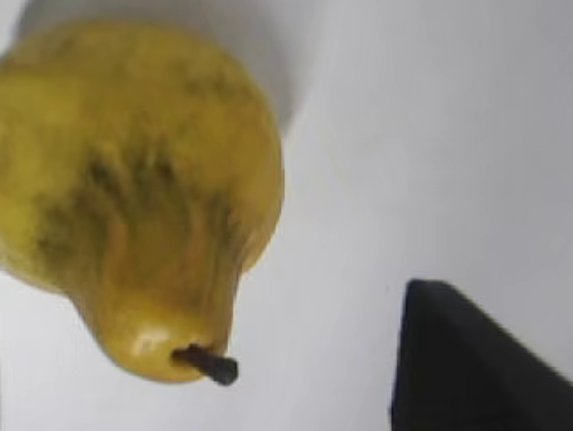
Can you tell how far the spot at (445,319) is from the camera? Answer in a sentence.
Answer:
The spot at (445,319) lies at roughly 108 mm from the camera.
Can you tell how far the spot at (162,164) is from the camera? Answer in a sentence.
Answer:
The spot at (162,164) lies at roughly 174 mm from the camera.
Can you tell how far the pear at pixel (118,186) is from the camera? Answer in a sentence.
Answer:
The pear at pixel (118,186) lies at roughly 171 mm from the camera.
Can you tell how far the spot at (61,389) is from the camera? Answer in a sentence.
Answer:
The spot at (61,389) lies at roughly 254 mm from the camera.
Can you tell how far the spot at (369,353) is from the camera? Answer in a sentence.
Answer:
The spot at (369,353) lies at roughly 260 mm from the camera.
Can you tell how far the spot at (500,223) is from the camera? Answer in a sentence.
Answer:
The spot at (500,223) lies at roughly 247 mm from the camera.
